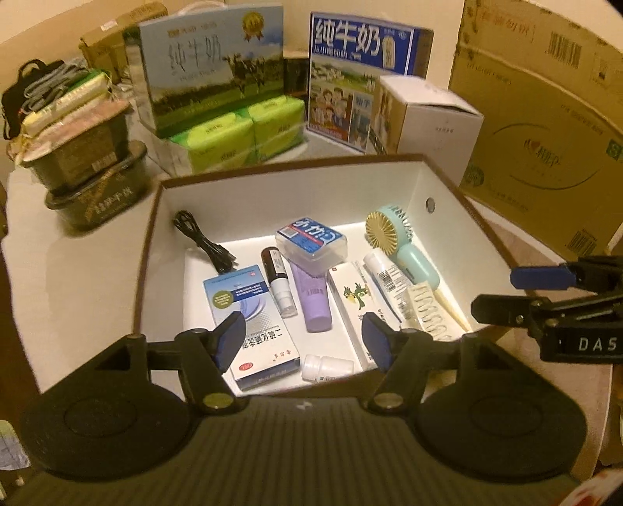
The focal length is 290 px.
What distance separates the pale worktop at 78,280 from the camera, in cm?
=> 33.7 cm
What's the front-to-back distance from the small white bottle at 327,367 to pixel 189,77, relative to the camera, in cm?
=> 13.0 cm
Is the green bird at 356,308 more distant from the camera than 20 cm? Reply YES or NO.
=> YES
Along the viewing direction, how far away is pixel 167,317, in cm?
=> 25.5 cm
